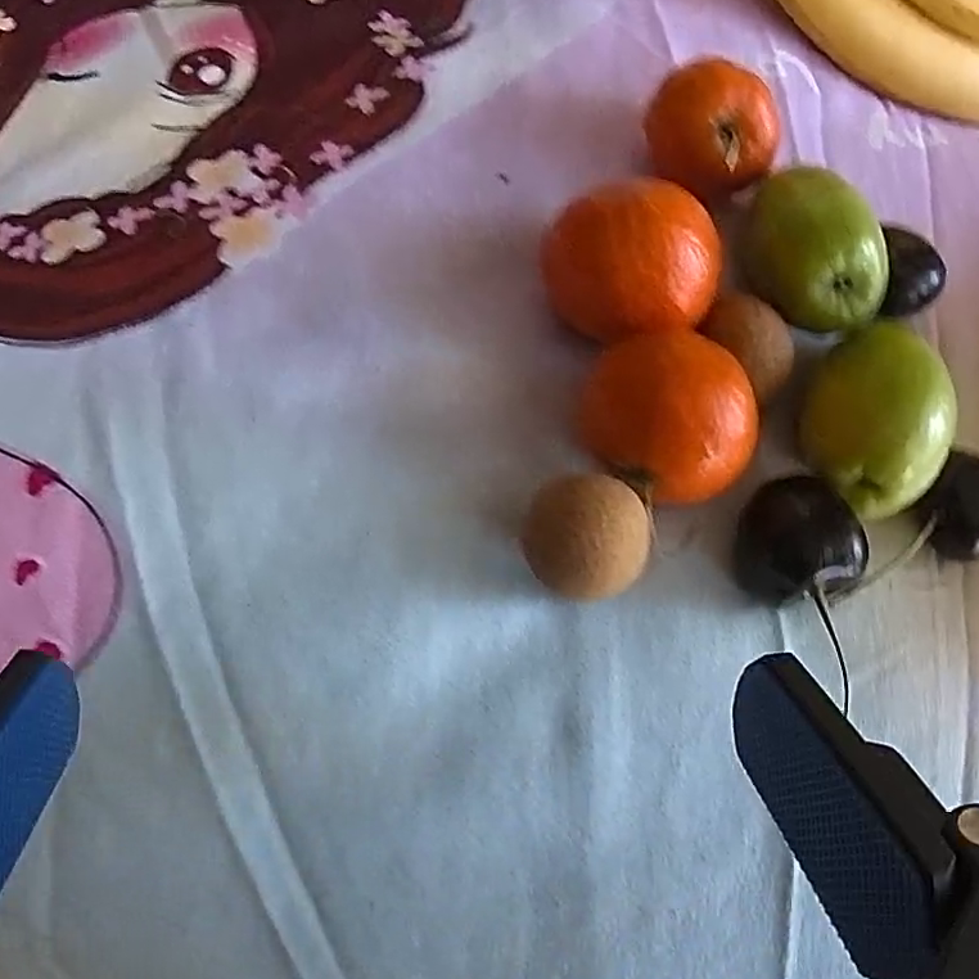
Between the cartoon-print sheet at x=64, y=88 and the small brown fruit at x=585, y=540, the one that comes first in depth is the small brown fruit.
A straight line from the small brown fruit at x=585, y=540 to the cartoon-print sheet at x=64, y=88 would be 20 cm long.
